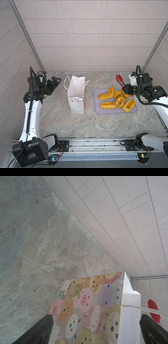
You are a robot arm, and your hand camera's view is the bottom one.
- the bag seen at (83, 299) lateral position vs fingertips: 3.3 cm to the left
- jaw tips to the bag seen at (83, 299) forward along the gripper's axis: 12.1 cm
